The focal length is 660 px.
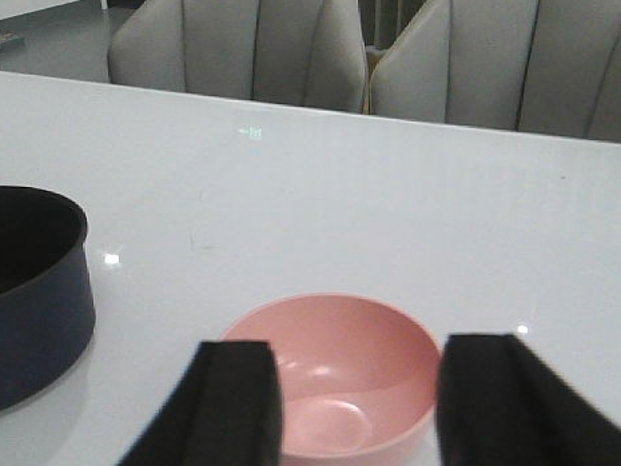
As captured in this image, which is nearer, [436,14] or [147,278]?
[147,278]

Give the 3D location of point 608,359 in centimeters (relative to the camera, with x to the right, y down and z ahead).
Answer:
(21.5, 9.1, 47.1)

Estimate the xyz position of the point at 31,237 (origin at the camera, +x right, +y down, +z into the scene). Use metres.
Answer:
(-0.222, 0.003, 0.540)

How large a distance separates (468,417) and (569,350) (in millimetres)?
424

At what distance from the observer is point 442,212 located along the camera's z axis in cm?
66.7

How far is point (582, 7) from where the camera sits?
1050mm

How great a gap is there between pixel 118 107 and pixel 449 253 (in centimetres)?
56.8

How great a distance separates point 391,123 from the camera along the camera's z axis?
0.895 metres

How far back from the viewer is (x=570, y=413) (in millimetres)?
87

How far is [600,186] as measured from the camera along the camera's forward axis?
0.720 metres

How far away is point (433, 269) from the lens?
1.886 ft

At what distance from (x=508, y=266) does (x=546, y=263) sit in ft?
0.120

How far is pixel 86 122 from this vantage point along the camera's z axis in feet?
2.938

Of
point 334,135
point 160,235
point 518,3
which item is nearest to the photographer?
point 160,235

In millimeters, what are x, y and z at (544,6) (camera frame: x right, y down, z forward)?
(396, -384, 1088)

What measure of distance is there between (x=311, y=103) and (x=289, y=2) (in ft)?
0.633

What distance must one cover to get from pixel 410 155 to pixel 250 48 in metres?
0.573

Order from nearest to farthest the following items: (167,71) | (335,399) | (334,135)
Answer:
(335,399), (334,135), (167,71)

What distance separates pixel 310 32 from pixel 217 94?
0.225 m

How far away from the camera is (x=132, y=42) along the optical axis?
3.920 feet

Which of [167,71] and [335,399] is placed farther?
[167,71]

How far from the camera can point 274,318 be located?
42.4 cm

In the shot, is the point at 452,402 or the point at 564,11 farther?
the point at 564,11
